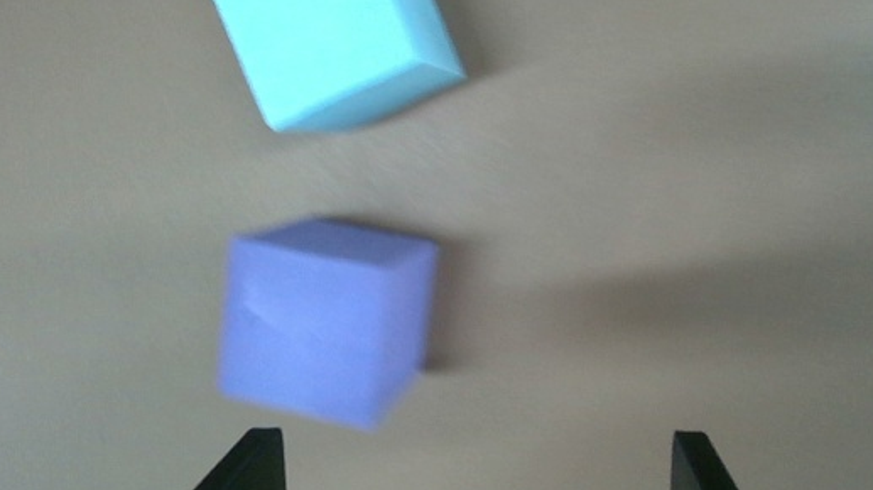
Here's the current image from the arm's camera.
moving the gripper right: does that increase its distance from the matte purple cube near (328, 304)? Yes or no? Yes
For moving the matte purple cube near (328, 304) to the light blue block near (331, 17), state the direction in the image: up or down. Up
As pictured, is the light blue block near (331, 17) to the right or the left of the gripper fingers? Left
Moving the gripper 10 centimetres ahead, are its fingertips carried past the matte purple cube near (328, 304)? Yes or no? Yes
